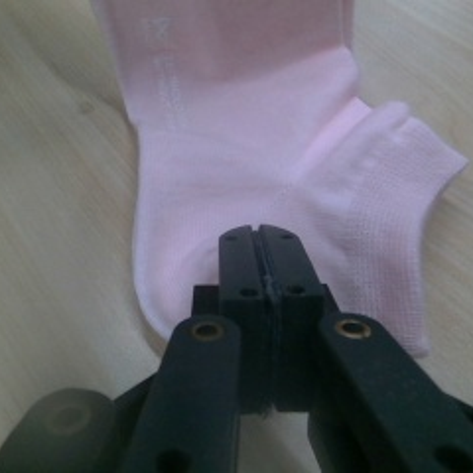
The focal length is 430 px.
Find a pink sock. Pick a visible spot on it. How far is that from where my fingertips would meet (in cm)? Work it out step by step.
Where the fingertips would meet: at (252, 261), depth ≈ 11.2 cm
Pink sock: at (269, 150), depth ≈ 13.0 cm
Ahead = object depth − fingertip depth = 13.0 − 11.2 = 1.8 cm
Right of the fingertips ≈ 0.7 cm
Down from the fingertips ≈ -3.2 cm
Total distance = √(ahead² + right² + down²) = √(1.8² + 0.7² + (-3.2)²) = 3.7 cm
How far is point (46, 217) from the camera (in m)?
0.133
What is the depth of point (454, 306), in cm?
11.6
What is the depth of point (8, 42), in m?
0.180
